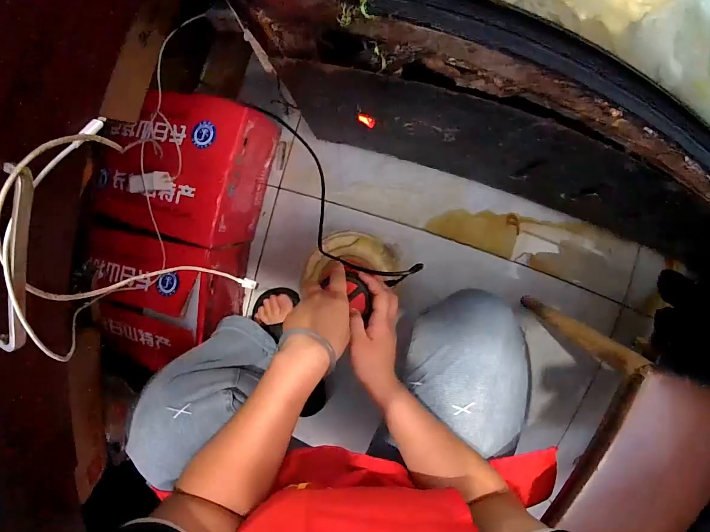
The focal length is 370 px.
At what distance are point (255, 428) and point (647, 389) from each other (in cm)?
39.3

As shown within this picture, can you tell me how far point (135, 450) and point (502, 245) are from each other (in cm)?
71.7

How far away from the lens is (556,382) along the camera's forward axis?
72.4 cm

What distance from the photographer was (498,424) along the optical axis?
16.45 inches

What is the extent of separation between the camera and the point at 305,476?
366mm

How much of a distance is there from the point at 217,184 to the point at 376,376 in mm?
355

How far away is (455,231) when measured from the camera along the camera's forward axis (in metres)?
0.678

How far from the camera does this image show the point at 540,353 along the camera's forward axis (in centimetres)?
70.6

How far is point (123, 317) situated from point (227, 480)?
39.8 centimetres

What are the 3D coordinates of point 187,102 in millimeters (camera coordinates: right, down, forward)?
(-266, -267, 506)

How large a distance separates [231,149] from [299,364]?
0.342 m

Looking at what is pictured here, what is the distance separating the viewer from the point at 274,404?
12.84 inches

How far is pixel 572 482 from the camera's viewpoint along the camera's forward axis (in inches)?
13.11

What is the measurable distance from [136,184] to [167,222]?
0.265 ft

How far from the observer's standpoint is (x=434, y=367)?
452 mm

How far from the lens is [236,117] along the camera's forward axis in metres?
0.498

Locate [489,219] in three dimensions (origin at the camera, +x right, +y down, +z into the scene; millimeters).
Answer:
(267, -93, 687)

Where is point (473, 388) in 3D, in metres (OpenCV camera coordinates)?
(0.152, 0.153, 0.428)
